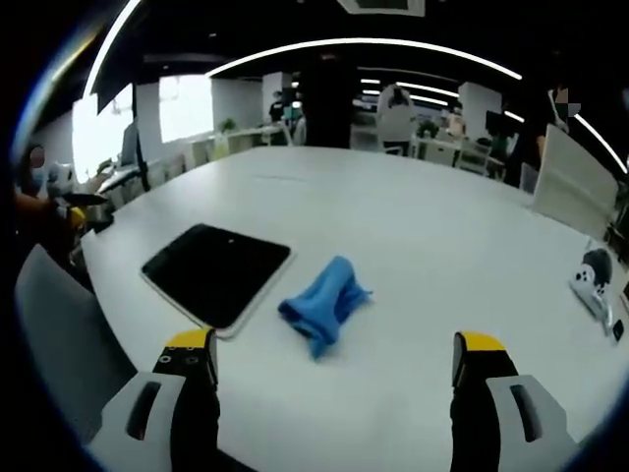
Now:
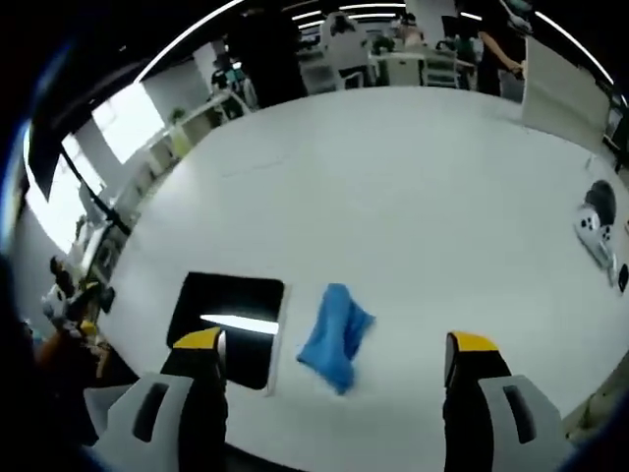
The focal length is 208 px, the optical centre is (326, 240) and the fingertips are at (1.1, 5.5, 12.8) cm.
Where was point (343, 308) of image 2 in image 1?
[345, 273]
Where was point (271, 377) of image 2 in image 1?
[241, 320]
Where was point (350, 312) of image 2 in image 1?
[348, 282]
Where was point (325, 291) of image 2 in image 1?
[330, 262]
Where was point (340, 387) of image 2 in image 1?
[318, 352]
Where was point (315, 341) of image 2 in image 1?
[307, 296]
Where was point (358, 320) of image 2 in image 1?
[355, 290]
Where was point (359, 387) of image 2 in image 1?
[340, 356]
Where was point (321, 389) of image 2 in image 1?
[294, 349]
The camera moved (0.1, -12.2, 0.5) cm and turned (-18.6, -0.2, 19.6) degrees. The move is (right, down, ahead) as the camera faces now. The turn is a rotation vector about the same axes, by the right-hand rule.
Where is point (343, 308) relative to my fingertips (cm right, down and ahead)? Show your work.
Same point in image 1: (345, 273)
Lens distortion: small
Without the rotation = (345, 273) rotated by (18.6, 0.2, -19.6) degrees = (344, 198)
Parallax in y = 198 - 308 = -110 px
Pixels from centre = 198 - 240 = -42 px
Depth = (focal length * move down - pixels from centre * move ahead) / parallax = (208 * (-12.2) - (-42) * 0.5) / (-110) = (-2537.6 - (-21)) / (-110) = -2516.6 / (-110) = 22.9 cm
Right of the camera ≈ 2.0 cm
Down from the camera ≈ 7.8 cm
From the fingertips = (right, down, depth) - fingertips = (2.0, 7.8, 22.9) - (1.1, 5.5, 12.8) = (0.9, 2.3, 10.1) cm
Between the fingers? no
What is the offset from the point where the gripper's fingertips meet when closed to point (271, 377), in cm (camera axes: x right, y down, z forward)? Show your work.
Same point in image 1: (241, 320)
Lens distortion: too large to triangulate
Depth by eye ≈ 20.7 cm
Right of the camera ≈ -6.7 cm
Down from the camera ≈ 16.7 cm
From the fingertips = (right, down, depth) - fingertips = (-6.7, 16.7, 20.7) - (1.1, 5.5, 12.8) = (-7.8, 11.2, 7.9) cm
Between the fingers? no
